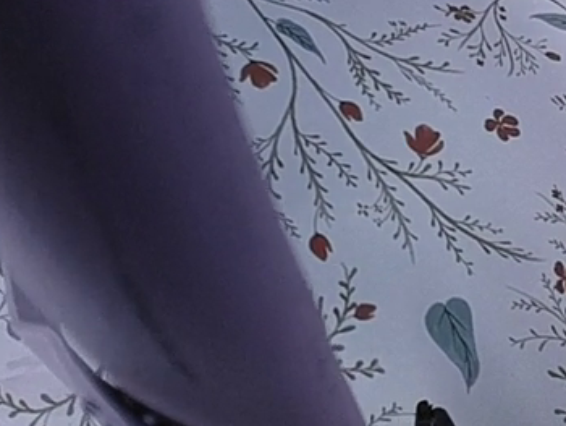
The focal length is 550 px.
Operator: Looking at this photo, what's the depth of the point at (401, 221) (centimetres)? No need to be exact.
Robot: About 20 cm.
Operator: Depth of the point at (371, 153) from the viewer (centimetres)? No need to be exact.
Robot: About 21 cm.
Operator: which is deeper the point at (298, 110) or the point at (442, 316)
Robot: The point at (298, 110).
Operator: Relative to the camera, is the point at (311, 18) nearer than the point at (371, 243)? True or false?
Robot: False.
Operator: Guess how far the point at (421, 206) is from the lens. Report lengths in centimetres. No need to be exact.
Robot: About 20 cm.
